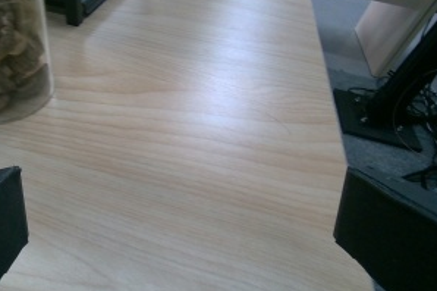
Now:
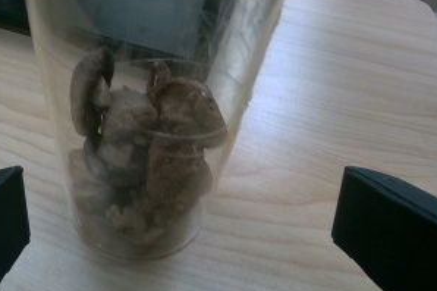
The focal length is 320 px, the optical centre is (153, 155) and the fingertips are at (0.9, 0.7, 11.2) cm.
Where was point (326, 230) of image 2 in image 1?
[146, 107]
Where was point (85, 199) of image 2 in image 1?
out of view
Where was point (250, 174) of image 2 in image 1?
[97, 75]
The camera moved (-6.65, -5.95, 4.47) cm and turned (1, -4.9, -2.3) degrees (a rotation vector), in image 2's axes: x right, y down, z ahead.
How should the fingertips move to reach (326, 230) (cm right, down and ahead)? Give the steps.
Match in image 1: (146, 107)
Lens distortion: small
With the camera's turn undone = (146, 107) rotated by (-1, 4.9, 2.3) degrees = (175, 113)
Parallax in x = 175 - 326 = -151 px
Pixels from centre = 175 - 153 = 22 px
Depth = (focal length · move right - pixels from centre · move ahead) / parallax = (320 · (-6.65) - 22 · 4.47) / (-151) = (-2128 - 98.34) / (-151) = -2226.34 / (-151) = 14.7 cm
Right of the camera = (x - centre x) · depth / focal length = (326 - 153) · 14.7 / 320 = 7.9 cm
Down from the camera = (y - centre y) · depth / focal length = (230 - 155) · 14.7 / 320 = 3.4 cm
Offset = (right, down, depth) - fingertips = (7.9, 3.4, 14.7) - (0.9, 0.7, 11.2) = (7.0, 2.7, 3.5) cm
Would closing now pinch that exact spot? no
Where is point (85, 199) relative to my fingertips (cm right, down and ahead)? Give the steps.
Match in image 1: out of view, so can't triangulate
Depth by eye ≈ 12.0 cm
Right of the camera = (x - centre x) · depth / focal length = (85 - 153) · 12.0 / 320 = -2.5 cm
Down from the camera = (y - centre y) · depth / focal length = (199 - 155) · 12.0 / 320 = 1.6 cm
Offset = (right, down, depth) - fingertips = (-2.5, 1.6, 12.0) - (0.9, 0.7, 11.2) = (-3.4, 0.9, 0.8) cm
Would closing now pinch that exact spot? maybe
